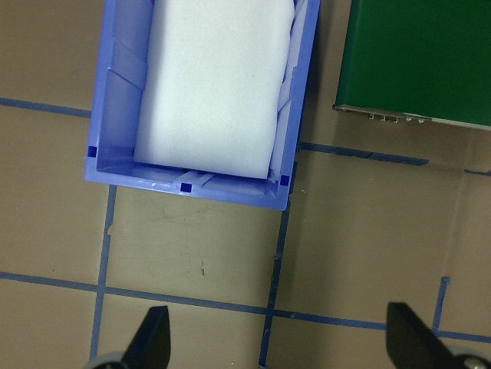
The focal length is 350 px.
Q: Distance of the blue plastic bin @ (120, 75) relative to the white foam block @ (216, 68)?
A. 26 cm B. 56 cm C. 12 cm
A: C
